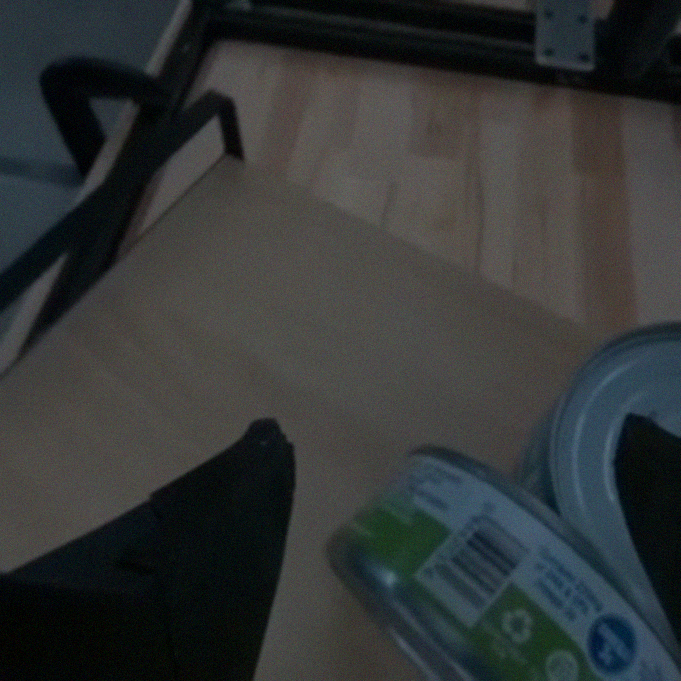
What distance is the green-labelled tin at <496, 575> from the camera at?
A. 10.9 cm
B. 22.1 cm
A
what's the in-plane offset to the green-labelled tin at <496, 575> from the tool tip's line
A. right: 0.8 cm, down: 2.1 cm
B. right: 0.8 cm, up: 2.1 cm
A
